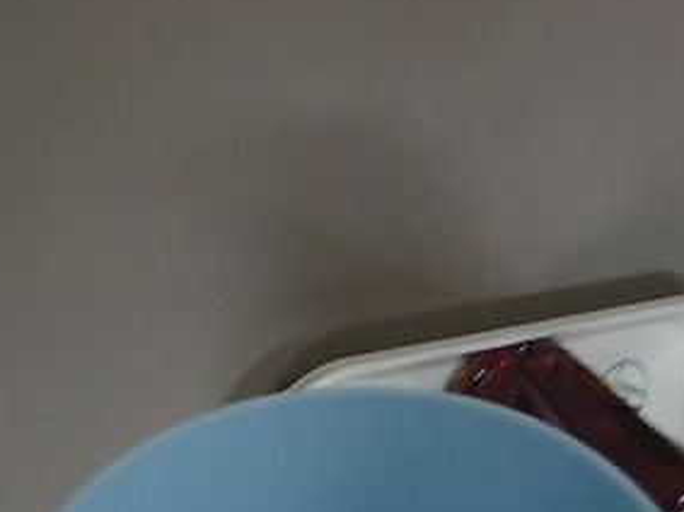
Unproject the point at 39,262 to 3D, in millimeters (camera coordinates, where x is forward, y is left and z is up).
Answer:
(311, 85, -2)

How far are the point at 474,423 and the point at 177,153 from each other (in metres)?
0.16

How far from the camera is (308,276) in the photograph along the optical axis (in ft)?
1.18

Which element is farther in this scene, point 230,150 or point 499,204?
point 499,204

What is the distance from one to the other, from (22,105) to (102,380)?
9.3 centimetres

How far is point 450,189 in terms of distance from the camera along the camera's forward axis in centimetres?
37.2

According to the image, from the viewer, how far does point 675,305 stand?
1.457ft

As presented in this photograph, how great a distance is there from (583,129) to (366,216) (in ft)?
0.28

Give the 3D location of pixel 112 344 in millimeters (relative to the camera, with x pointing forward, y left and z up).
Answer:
(335, 69, -26)

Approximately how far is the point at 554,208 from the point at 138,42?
0.17 m

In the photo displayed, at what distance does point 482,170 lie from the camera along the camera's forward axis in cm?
37.4

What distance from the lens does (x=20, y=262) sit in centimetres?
30.8

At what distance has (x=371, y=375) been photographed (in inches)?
15.32

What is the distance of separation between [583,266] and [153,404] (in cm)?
16.7

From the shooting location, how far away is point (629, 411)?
38.1 centimetres

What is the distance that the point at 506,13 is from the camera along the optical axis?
35.0 centimetres

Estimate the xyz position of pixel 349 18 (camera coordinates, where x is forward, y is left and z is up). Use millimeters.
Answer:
(323, -2, 69)

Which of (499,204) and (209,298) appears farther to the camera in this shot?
(499,204)

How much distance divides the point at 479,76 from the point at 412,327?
3.58 inches

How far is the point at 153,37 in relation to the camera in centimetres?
29.7
